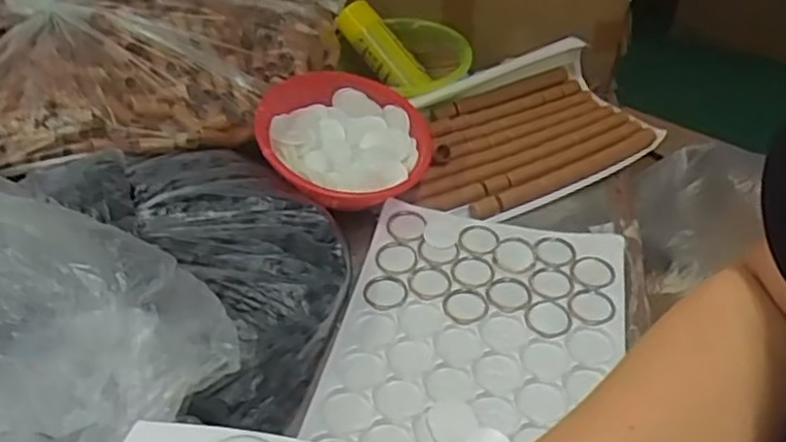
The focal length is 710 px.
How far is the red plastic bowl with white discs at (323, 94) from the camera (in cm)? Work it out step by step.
Edge pixels: (254, 137), (433, 139)
Actual size ≈ 24.1 cm
Apparent size = √((433 − 254)² + (139 − 137)²) = 179 px
Distance = focal length × actual size / apparent size = 710 × 24.1 / 179 = 95.6 cm
